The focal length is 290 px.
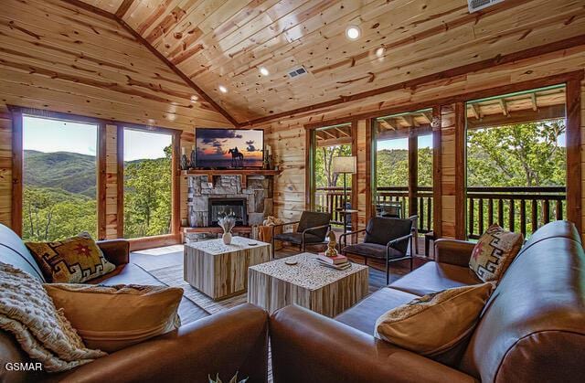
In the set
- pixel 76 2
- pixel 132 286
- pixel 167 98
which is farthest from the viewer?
pixel 167 98

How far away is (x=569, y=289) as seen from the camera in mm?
847

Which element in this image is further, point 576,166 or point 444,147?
point 444,147

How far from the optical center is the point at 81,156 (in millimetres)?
4766

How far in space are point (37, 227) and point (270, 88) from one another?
4.19 metres

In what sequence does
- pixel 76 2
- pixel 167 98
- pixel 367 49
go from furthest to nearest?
1. pixel 167 98
2. pixel 76 2
3. pixel 367 49

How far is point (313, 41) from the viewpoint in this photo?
3854 mm

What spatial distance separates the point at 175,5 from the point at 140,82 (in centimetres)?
168

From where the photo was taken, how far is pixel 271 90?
203 inches

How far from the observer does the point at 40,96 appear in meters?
4.29

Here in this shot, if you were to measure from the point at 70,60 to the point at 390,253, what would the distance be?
212 inches

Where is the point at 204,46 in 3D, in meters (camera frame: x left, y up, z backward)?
(1.39, 2.29, -4.63)

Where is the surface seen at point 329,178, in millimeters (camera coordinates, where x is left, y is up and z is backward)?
(-745, 257, -5902)

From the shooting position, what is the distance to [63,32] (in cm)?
435

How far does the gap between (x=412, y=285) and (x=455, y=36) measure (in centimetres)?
274

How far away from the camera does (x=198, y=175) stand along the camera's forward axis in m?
5.77

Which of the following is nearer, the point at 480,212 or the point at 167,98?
the point at 480,212

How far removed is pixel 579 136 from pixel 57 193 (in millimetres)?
6795

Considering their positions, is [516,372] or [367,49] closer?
[516,372]

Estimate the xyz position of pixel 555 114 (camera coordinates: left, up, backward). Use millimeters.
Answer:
(-2896, 846, -3234)

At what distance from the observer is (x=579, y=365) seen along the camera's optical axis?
2.21 feet

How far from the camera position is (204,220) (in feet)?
19.0

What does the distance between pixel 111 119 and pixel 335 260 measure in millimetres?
4528
